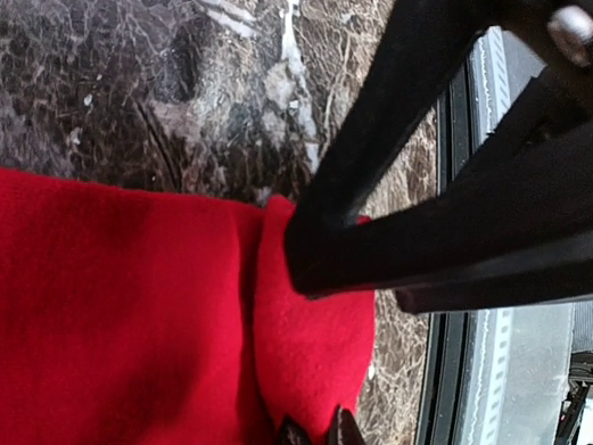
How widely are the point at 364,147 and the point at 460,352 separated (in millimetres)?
169

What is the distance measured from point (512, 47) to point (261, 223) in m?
0.341

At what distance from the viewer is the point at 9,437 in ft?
0.169

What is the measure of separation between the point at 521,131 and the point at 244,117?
0.073 m

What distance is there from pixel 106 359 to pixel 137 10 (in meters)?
0.079

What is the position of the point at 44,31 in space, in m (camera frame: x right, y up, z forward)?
(-0.055, 0.041, 0.066)

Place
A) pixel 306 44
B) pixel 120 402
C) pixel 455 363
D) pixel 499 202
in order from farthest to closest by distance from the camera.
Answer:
pixel 455 363, pixel 306 44, pixel 120 402, pixel 499 202

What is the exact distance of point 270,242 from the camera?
91 mm

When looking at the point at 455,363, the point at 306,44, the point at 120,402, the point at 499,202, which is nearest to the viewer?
the point at 499,202

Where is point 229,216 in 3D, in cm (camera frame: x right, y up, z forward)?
(-1.6, 0.1, 9.0)

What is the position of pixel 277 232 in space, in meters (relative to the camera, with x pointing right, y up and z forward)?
(-0.004, -0.002, 0.091)

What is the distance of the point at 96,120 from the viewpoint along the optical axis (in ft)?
0.247

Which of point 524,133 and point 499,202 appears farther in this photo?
point 524,133

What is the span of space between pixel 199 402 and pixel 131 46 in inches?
3.30

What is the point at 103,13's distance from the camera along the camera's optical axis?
0.075 metres

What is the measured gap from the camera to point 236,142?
0.330 ft

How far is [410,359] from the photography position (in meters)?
0.155

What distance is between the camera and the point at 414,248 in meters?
0.056

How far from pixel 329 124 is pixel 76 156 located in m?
0.080

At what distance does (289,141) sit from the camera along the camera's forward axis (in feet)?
0.373

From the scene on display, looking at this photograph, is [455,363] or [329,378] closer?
[329,378]

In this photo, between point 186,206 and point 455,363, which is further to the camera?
point 455,363

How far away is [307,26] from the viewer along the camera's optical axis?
0.397 ft
